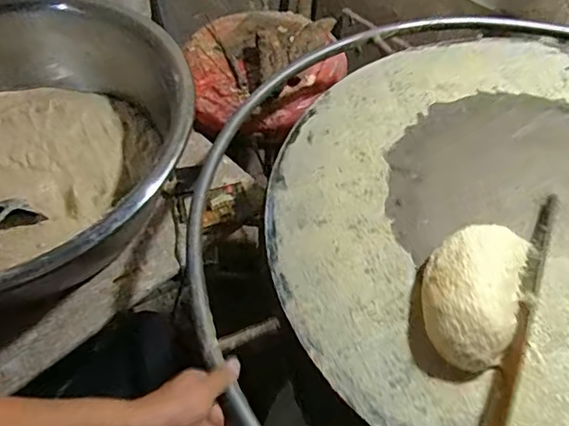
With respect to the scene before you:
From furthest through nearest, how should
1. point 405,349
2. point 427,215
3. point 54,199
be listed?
point 54,199
point 427,215
point 405,349

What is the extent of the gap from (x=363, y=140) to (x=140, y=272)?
395 millimetres

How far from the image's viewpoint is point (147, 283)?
2.704 feet

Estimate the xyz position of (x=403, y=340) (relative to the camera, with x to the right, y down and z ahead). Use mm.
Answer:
(117, 126, 536)

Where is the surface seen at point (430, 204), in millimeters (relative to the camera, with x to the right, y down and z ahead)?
(169, -9, 628)

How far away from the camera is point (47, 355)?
2.478 feet

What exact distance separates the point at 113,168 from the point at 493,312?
0.65 m

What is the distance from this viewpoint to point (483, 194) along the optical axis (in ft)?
2.07

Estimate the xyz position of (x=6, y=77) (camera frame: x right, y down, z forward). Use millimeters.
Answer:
(-520, -254, 1018)

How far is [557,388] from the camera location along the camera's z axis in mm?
501

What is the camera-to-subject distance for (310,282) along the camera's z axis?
1.889 ft

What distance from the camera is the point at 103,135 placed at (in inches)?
36.75

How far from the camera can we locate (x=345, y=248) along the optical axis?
60.2 cm

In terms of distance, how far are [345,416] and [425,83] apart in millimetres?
521

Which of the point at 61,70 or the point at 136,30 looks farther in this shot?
the point at 61,70

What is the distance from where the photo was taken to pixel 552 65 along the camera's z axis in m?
0.77

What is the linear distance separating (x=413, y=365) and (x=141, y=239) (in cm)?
49.7

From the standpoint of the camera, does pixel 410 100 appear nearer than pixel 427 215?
No

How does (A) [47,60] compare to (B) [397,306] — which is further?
(A) [47,60]

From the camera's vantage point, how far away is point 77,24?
94.8 centimetres

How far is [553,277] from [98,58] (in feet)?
2.70

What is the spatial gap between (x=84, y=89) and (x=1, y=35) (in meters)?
0.16

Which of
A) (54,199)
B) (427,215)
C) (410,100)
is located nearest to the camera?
(427,215)
